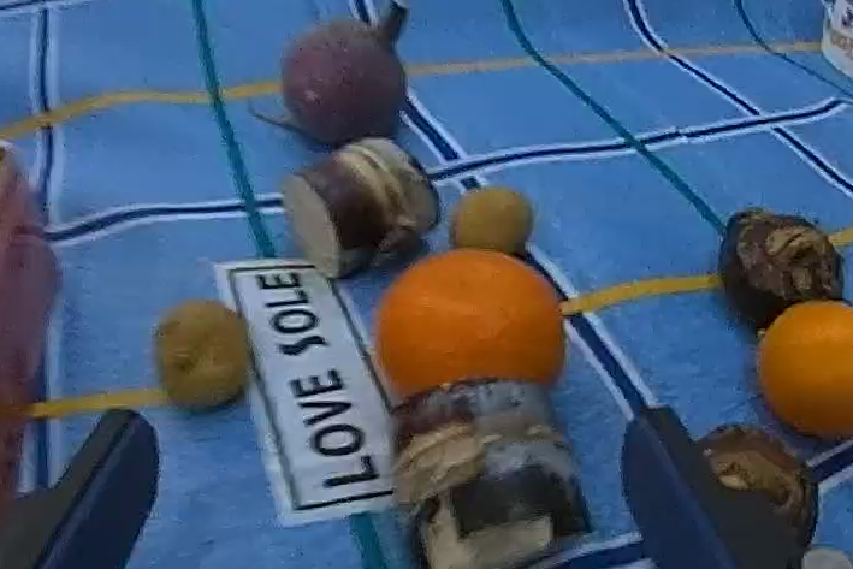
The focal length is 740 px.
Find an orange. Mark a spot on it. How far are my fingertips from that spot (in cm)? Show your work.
Where the fingertips would meet: pixel (387, 417), depth ≈ 13.1 cm
Orange: pixel (466, 313), depth ≈ 16.7 cm
Ahead = object depth − fingertip depth = 16.7 − 13.1 = 3.6 cm
Right of the fingertips ≈ 1.8 cm
Down from the fingertips ≈ -1.5 cm
Straight-line distance = √(ahead² + right² + down²) = √(3.6² + 1.8² + (-1.5)²) = 4.3 cm
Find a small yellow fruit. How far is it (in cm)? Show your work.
Pixel: (199, 339)
Edge pixels: (195, 300), (209, 408)
Span in the image = √((209 − 195)² + (408 − 300)²) = 109 px
Physical span ≈ 2.8 cm
Depth = focal length × physical span ÷ span in the image = 740 × 2.8 ÷ 109 = 19.0 cm
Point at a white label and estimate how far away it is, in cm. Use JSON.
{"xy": [319, 404], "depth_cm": 18.7}
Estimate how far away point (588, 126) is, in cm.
29.7
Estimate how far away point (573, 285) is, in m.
0.220
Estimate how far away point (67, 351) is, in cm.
20.1
